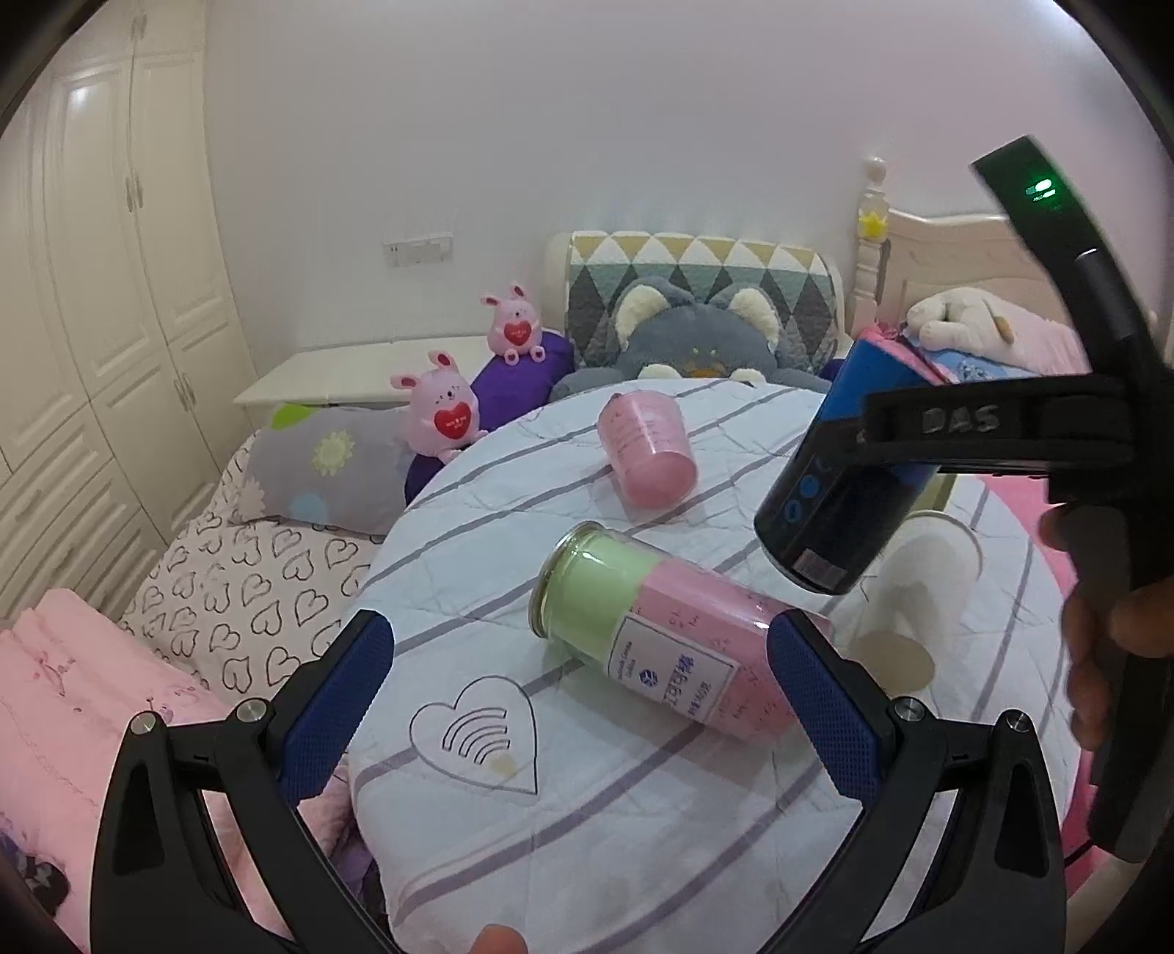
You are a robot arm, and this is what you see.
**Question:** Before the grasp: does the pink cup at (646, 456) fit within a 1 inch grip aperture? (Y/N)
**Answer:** N

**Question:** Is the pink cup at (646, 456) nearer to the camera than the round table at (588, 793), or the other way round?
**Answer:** the round table

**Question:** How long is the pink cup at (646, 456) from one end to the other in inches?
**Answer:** 3.4 inches

